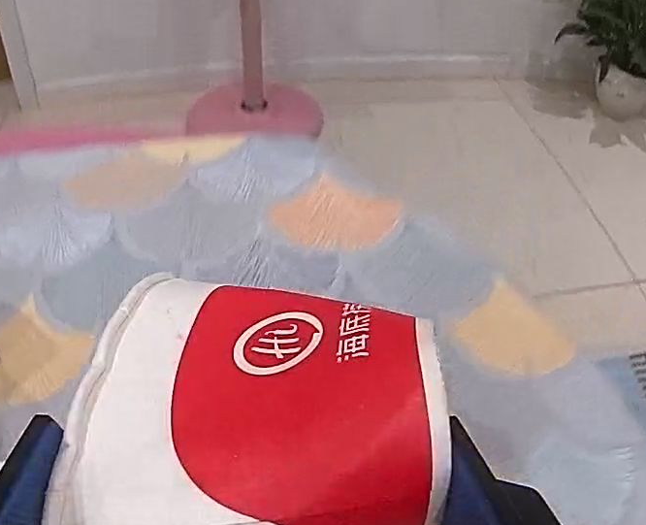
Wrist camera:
- What's the depth of the spot at x=74, y=381 in this frame? In inches, please.
- 8 inches
- What's the depth of the spot at x=266, y=307 in this frame? In inches, please.
- 5 inches
- What's the depth of the spot at x=538, y=524 in this frame? In inches, please.
- 3 inches
- What's the depth of the spot at x=631, y=52 in this frame? In inches, please.
- 60 inches
- What's the depth of the spot at x=108, y=445 in this frame? In inches, please.
- 4 inches
- What's the depth of the spot at x=30, y=43 in this frame? In inches, please.
- 58 inches
- Please tell me the depth of the spot at x=396, y=86 as seen from the camera. In inches, please.
- 68 inches
